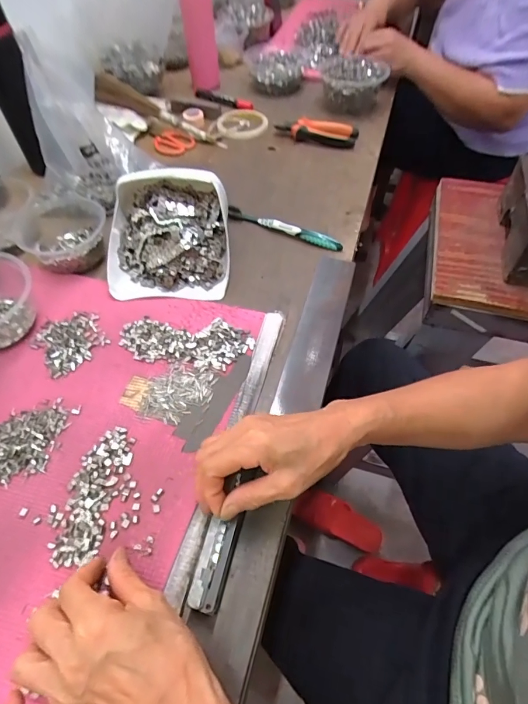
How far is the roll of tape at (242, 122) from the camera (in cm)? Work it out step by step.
Opposite edges: (216, 124), (268, 124)
True span across the line of sight ~ 10.3 cm
Span in pixels = 268 - 216 = 52 px
Focal length ~ 400 px
Depth = focal length * true span / span in pixels = 400 * 10.3 / 52 = 79.2 cm
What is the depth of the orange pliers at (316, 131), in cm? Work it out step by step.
Opposite edges: (275, 124), (357, 138)
True span across the line of sight ~ 15.6 cm
Span in pixels = sqrt((357 - 275)**2 + (138 - 124)**2) = 83 px
Depth = focal length * true span / span in pixels = 400 * 15.6 / 83 = 75.2 cm
